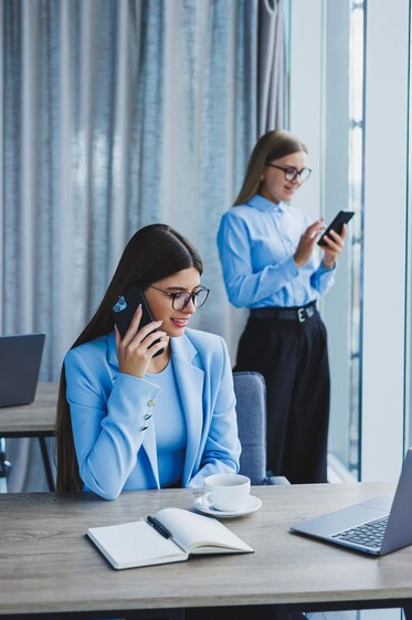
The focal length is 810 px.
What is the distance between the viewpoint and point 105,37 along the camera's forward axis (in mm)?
3776

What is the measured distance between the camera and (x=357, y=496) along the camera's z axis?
172 cm

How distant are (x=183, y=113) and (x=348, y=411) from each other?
1599 millimetres

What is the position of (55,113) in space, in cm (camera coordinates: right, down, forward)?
(-70, -91, 375)

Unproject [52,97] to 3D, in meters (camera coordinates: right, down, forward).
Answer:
(-0.71, -0.98, 3.75)

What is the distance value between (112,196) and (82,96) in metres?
0.48

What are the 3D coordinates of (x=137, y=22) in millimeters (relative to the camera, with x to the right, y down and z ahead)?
(-319, -1340, 3767)

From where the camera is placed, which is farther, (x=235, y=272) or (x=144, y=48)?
(x=144, y=48)

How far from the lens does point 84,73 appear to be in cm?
375

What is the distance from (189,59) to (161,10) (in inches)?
9.9

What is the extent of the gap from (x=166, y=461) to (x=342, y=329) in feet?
6.60

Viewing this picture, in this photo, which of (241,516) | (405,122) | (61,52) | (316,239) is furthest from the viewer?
(61,52)

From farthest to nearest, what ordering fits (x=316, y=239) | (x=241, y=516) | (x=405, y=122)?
(x=316, y=239)
(x=405, y=122)
(x=241, y=516)

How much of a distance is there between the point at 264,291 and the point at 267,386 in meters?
0.39

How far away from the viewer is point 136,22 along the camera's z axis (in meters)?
3.77

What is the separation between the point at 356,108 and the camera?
10.8 ft

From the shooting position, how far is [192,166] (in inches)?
153

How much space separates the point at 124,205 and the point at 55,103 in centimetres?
56

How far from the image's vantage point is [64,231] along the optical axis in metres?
3.79

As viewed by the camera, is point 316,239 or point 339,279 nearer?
point 316,239

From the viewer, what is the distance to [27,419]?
264 centimetres

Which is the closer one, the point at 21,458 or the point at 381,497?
the point at 381,497

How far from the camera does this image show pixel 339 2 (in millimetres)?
3620
